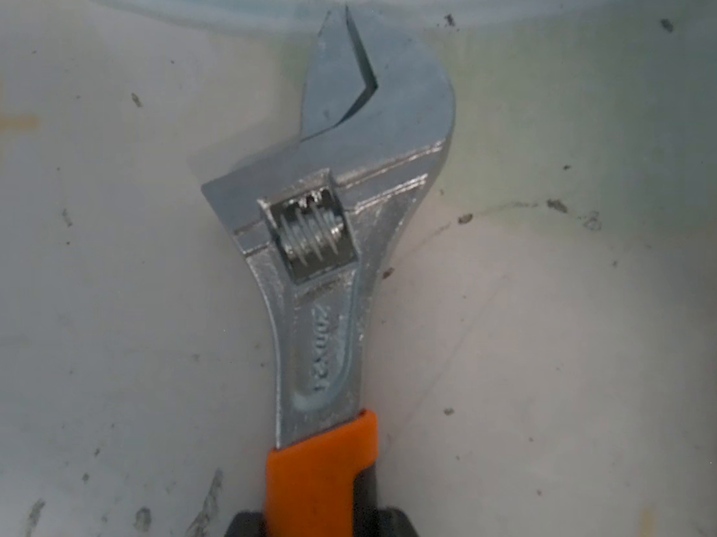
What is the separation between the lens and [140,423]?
0.324 ft

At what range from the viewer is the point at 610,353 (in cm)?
10.3

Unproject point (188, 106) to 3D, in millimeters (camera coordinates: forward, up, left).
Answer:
(104, 37, 42)

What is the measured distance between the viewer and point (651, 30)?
10.8 cm

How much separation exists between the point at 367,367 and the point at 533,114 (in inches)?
2.66

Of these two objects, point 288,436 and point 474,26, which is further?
point 474,26

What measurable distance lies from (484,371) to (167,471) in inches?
3.00

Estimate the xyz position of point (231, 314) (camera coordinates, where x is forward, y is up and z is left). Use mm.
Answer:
(101, -10, 30)

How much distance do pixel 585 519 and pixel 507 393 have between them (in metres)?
0.03

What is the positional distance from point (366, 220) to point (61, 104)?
8.2cm

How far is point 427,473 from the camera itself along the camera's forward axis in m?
0.10

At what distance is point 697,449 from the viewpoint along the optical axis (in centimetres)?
10.2

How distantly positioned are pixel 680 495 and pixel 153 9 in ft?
0.53

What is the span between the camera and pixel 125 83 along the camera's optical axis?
10.4 centimetres

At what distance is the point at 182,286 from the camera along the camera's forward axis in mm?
101

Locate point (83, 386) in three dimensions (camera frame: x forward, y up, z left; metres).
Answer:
(0.099, -0.026, 0.066)

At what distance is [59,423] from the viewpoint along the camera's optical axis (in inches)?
3.86

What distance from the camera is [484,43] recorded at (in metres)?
0.11

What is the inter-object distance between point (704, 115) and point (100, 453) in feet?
0.52
